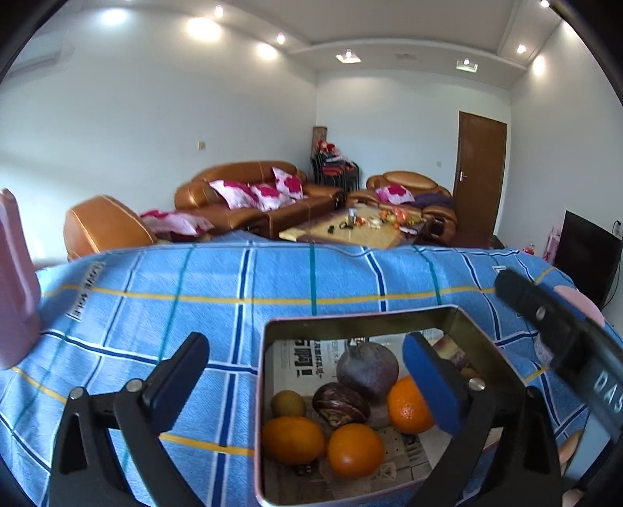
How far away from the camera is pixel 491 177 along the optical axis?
283.6cm

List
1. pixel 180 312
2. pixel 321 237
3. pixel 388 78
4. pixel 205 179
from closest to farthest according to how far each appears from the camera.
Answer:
1. pixel 180 312
2. pixel 321 237
3. pixel 205 179
4. pixel 388 78

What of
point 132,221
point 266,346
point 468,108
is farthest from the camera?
point 468,108

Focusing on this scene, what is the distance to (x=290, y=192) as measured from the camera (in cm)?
282.7

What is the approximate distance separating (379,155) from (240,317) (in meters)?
4.181

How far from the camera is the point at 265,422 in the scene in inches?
5.57

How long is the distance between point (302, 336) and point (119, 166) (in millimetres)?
2305

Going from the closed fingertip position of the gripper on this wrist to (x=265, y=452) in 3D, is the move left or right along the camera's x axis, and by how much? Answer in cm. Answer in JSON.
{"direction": "left", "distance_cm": 2.5}

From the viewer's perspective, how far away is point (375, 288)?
0.863ft

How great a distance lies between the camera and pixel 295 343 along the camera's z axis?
0.214 metres

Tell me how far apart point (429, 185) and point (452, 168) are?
27.08 inches

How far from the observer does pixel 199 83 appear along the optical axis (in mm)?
1847

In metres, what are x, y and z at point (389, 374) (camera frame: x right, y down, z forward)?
(0.061, 0.079, 0.153)

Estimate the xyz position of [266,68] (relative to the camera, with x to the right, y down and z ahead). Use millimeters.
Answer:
(-547, -2866, 2539)

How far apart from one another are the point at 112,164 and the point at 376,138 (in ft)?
12.698

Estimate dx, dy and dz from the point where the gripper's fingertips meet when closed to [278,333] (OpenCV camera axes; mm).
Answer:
(-23, 25, 75)

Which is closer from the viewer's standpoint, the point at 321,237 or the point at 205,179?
the point at 321,237

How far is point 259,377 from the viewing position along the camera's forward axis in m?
0.140

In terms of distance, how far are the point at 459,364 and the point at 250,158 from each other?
3.262m

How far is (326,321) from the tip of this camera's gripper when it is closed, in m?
0.077

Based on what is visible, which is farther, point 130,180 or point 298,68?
point 298,68

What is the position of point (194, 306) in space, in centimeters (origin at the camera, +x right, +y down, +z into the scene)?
(-12.0, 4.3, 23.7)

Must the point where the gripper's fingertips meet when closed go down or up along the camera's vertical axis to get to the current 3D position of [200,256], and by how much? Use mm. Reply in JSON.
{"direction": "up", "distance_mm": 47}

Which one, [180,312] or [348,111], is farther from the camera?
[348,111]

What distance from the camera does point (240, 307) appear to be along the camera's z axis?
0.246 metres

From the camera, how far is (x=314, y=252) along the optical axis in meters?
0.294

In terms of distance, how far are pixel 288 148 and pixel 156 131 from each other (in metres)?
2.225
